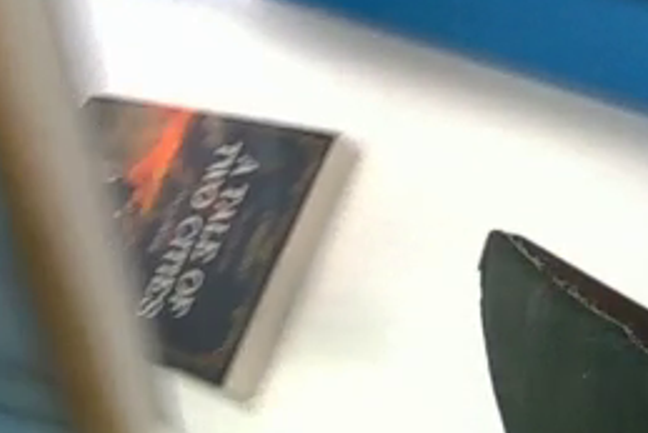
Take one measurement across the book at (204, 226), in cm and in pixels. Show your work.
Real span ≈ 14.8 cm
Opposite edges: (180, 369), (224, 115)
Apparent span = sqrt((224 - 180)^2 + (369 - 115)^2) = 258 px
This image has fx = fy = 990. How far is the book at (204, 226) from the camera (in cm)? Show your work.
Distance = focal length * real span / apparent span = 990 * 14.8 / 258 = 56.8 cm
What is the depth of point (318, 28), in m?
0.591
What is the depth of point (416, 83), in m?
0.527
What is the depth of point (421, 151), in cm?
50.5
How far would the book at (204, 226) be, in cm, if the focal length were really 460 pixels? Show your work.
Distance = focal length * real span / apparent span = 460 * 14.8 / 258 = 26.4 cm
